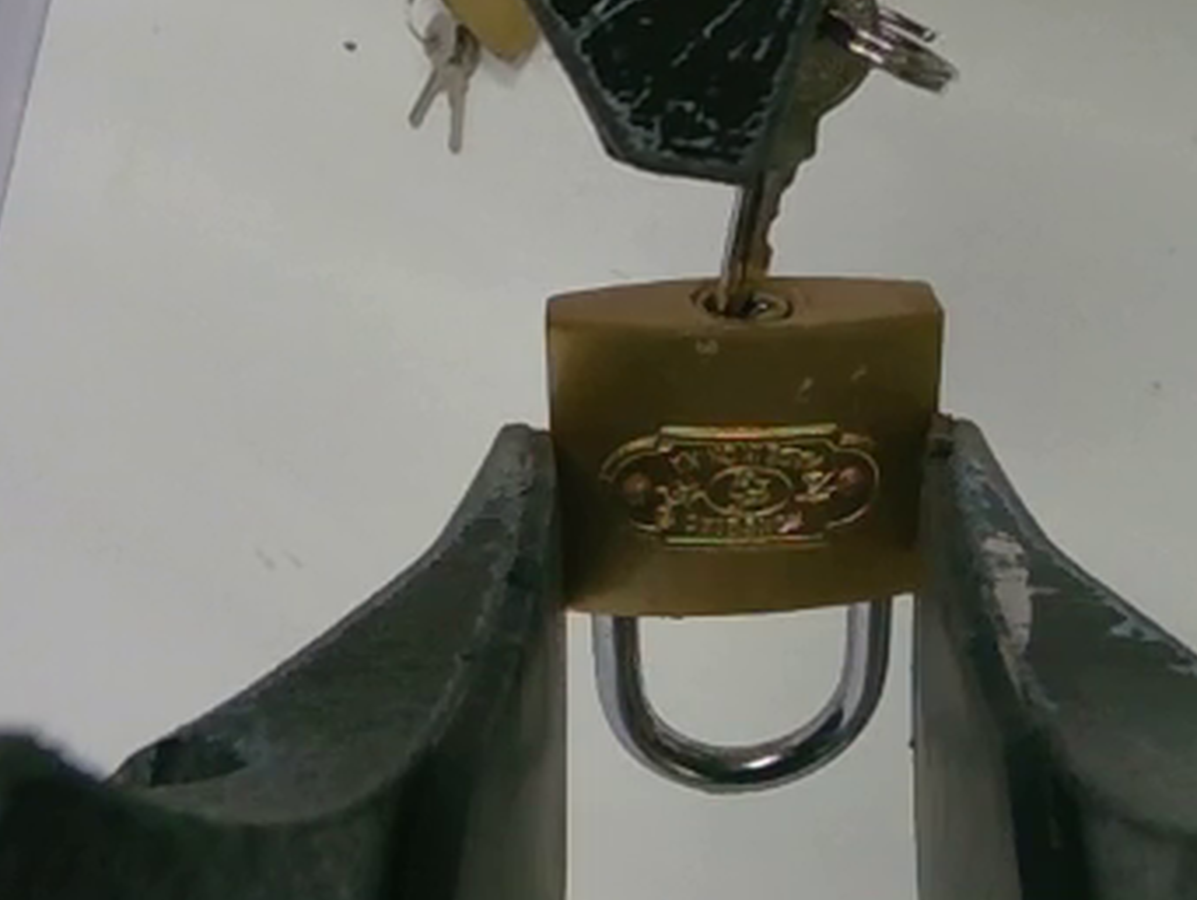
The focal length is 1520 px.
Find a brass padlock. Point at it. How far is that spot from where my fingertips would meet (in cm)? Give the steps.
Where the fingertips would meet: pixel (756, 440), depth ~ 14.9 cm
Brass padlock: pixel (736, 421), depth ~ 13.7 cm
Ahead = object depth - fingertip depth = 13.7 - 14.9 = -1.2 cm
Right of the fingertips ~ -0.2 cm
Down from the fingertips ~ -0.3 cm
Total distance = sqrt(ahead**2 + right**2 + down**2) = sqrt((-1.2)**2 + (-0.2)**2 + (-0.3)**2) = 1.3 cm
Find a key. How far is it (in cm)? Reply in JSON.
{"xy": [449, 43], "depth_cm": 53.7}
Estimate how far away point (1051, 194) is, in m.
0.41
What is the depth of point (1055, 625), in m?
0.09
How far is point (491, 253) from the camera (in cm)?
52.5
